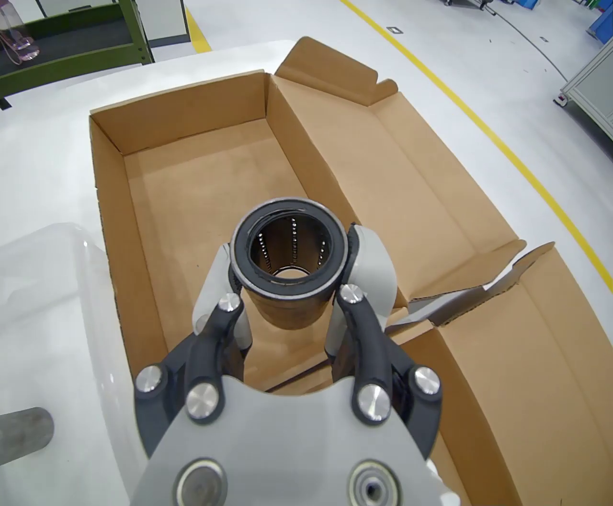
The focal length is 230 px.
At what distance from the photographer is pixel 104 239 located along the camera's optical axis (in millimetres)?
187

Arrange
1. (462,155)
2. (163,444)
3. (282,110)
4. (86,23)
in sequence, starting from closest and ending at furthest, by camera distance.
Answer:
1. (163,444)
2. (282,110)
3. (86,23)
4. (462,155)

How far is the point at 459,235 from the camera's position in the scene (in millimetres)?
312

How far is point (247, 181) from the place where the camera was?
0.295m

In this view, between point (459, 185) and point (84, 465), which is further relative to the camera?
point (459, 185)

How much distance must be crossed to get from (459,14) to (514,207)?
108.46 inches

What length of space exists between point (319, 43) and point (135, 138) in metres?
0.261

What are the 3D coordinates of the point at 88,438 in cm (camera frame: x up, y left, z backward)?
(-17.6, 18.9, -18.7)

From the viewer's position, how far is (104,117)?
24.5 centimetres

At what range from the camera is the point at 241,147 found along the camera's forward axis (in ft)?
1.029

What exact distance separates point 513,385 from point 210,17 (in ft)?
7.773

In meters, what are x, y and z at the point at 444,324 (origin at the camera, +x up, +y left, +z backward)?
(-0.065, -0.120, -0.181)

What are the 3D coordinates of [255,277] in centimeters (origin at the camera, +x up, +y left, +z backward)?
(-1.4, 1.8, -9.8)

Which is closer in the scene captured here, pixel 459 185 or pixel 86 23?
pixel 459 185

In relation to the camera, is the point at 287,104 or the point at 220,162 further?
the point at 220,162

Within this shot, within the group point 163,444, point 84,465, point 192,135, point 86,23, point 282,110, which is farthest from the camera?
point 86,23

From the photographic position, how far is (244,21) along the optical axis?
61.55 inches

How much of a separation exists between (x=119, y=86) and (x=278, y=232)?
0.429 meters

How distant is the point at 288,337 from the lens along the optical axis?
232 millimetres

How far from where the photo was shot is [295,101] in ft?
0.895

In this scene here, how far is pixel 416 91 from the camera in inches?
57.33

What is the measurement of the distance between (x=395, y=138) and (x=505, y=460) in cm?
40.4

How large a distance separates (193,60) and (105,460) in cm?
54.9
